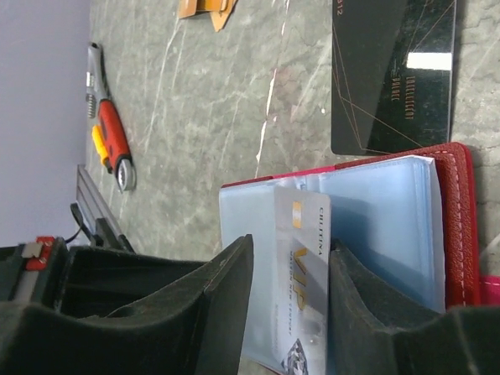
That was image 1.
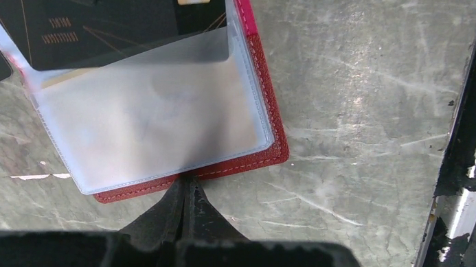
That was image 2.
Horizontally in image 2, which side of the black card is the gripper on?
Right.
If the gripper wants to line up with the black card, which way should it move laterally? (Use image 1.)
Right.
